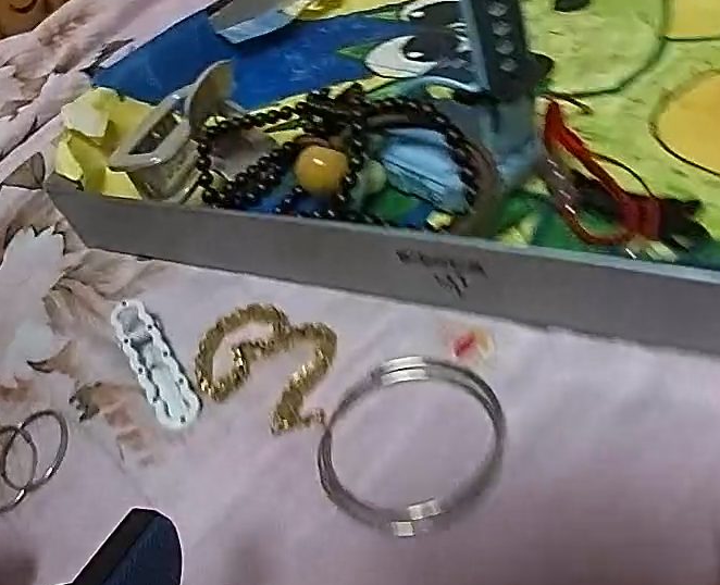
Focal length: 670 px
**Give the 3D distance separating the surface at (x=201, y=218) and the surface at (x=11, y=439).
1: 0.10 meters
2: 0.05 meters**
1: 0.10 meters

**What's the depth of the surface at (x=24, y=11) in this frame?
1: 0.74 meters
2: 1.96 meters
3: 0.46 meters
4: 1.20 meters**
3: 0.46 meters

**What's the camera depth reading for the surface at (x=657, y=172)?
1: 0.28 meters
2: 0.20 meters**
2: 0.20 meters

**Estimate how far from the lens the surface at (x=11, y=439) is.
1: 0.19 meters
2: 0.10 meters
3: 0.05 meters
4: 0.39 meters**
1: 0.19 meters

